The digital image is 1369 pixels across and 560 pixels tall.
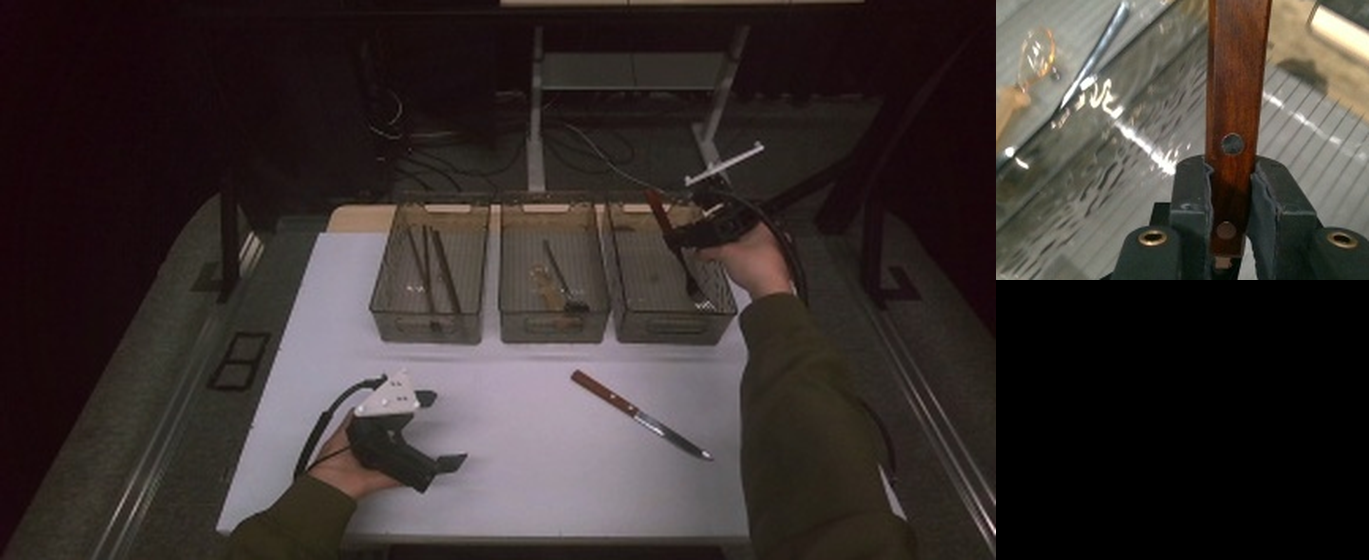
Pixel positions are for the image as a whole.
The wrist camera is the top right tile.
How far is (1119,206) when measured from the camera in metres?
0.221

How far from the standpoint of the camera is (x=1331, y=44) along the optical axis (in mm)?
235

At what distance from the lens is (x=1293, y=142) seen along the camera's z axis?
0.780 ft

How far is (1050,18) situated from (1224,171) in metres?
0.257

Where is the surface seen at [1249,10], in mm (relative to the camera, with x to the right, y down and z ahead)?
(15, -29, 79)

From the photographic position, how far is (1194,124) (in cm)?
24.5

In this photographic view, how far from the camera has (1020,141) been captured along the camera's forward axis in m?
0.244

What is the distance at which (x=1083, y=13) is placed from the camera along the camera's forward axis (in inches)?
11.46

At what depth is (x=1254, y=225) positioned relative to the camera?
8.8 centimetres

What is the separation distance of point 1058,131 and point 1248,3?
0.399ft

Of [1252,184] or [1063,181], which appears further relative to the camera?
[1063,181]

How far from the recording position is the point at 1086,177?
18.2 centimetres

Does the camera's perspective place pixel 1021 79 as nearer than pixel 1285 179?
No

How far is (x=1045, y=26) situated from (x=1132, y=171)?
0.150m

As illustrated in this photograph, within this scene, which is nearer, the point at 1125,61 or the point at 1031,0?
the point at 1125,61

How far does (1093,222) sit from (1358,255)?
7.17 inches

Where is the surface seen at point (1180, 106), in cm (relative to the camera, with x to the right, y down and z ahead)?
(-0.1, -2.2, 23.7)
